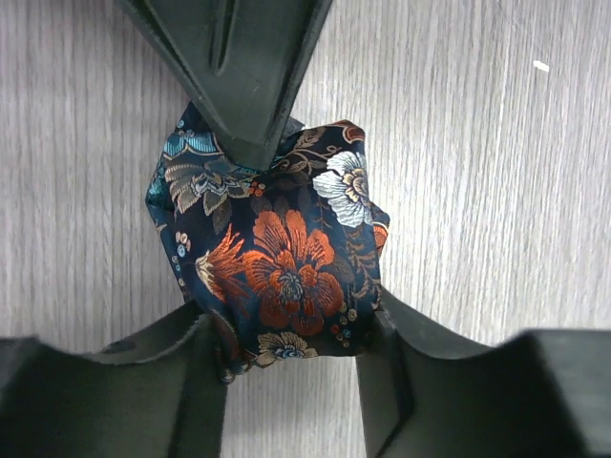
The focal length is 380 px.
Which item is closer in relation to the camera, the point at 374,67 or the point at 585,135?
the point at 374,67

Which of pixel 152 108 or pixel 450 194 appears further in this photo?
pixel 450 194

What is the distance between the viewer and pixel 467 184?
0.565ft

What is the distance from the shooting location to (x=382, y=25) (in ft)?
0.52

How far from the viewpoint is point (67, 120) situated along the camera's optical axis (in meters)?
0.14

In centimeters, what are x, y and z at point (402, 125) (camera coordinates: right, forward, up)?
(4.2, 16.4, 4.6)

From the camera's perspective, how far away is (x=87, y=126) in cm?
14.2

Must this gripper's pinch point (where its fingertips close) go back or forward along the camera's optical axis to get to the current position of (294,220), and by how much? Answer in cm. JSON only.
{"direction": "back", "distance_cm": 5.1}

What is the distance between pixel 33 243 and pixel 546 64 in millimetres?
235

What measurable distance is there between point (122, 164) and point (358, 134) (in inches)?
3.68

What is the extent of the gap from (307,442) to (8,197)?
15.8 centimetres

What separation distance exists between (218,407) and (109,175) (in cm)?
9.7

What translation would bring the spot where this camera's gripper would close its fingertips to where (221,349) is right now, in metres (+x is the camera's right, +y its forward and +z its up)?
(-0.021, -0.044, -0.015)

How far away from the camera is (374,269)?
10.1 centimetres

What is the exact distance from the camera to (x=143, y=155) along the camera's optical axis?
14.6 centimetres

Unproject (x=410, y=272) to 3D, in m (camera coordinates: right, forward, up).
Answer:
(0.048, 0.170, -0.019)

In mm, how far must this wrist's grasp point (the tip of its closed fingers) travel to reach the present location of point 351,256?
54

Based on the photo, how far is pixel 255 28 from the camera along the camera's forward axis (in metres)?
0.09

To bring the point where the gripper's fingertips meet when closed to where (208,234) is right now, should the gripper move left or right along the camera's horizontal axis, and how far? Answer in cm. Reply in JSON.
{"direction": "left", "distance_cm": 2.3}

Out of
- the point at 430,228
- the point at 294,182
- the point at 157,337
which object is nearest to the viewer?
the point at 157,337

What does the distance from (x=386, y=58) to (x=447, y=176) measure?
5.8 centimetres

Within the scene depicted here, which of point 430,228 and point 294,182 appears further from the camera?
point 430,228

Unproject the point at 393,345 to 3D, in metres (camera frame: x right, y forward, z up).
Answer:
(0.019, 0.081, -0.025)

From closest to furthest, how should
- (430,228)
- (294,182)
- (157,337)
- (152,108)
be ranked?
(157,337) < (294,182) < (152,108) < (430,228)

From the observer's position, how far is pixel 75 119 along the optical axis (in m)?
0.14

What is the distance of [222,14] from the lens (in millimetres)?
92
